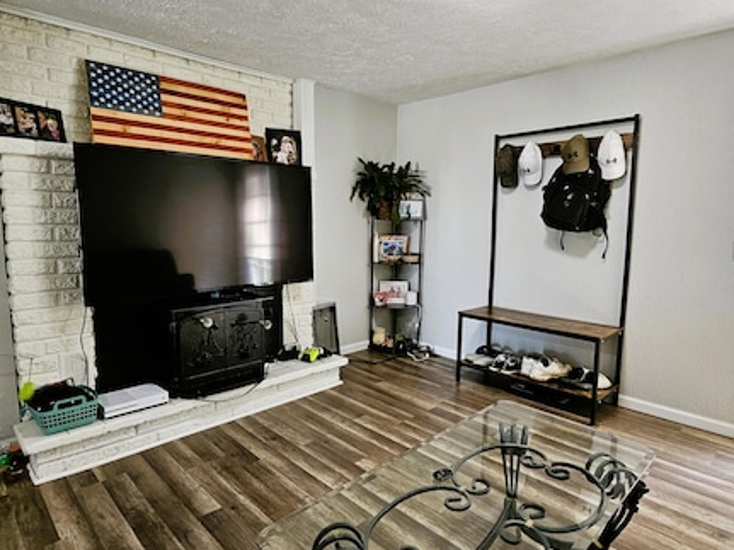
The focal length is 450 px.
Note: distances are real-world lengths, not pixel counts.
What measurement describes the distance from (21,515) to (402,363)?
259 centimetres

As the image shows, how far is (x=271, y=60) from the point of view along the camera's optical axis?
9.88 ft

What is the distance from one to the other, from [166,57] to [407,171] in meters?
2.02

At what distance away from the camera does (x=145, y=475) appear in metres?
2.24

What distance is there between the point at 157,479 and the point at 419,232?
2.76 m

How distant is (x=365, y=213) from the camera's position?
161 inches

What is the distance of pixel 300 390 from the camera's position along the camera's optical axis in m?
3.18

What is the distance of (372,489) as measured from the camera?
4.90 ft

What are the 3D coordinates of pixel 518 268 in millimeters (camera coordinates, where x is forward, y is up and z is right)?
(3374, 54, 1180)

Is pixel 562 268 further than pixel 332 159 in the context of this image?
No

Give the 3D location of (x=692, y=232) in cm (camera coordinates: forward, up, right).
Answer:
(253, 25, 193)

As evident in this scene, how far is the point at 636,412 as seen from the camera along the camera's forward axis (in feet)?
9.20

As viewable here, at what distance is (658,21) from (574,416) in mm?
2287

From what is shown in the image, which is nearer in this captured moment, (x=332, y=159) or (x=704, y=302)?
(x=704, y=302)

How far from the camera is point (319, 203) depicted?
375 cm

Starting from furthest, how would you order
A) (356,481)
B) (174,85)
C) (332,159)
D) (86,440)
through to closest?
(332,159)
(174,85)
(86,440)
(356,481)

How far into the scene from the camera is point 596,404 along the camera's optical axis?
8.66 feet

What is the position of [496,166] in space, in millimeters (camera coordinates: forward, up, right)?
(3362, 835, 1005)

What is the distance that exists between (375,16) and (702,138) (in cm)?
198

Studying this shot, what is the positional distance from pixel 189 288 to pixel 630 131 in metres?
2.89

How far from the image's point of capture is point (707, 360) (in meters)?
2.52

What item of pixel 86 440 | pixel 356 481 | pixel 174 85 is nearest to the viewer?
pixel 356 481

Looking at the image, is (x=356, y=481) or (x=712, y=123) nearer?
(x=356, y=481)
